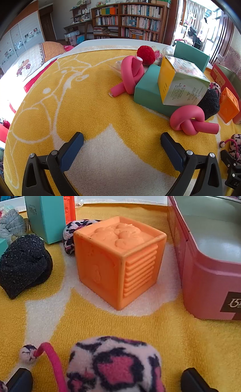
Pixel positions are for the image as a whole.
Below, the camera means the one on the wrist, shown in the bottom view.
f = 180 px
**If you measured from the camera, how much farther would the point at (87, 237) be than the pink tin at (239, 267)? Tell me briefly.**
Roughly 1.0in farther from the camera.

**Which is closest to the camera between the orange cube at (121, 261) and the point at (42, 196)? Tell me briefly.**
The orange cube at (121, 261) is closer.

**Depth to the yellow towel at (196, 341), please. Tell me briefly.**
5.3in from the camera.

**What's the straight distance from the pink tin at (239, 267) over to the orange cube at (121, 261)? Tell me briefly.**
~3.4in

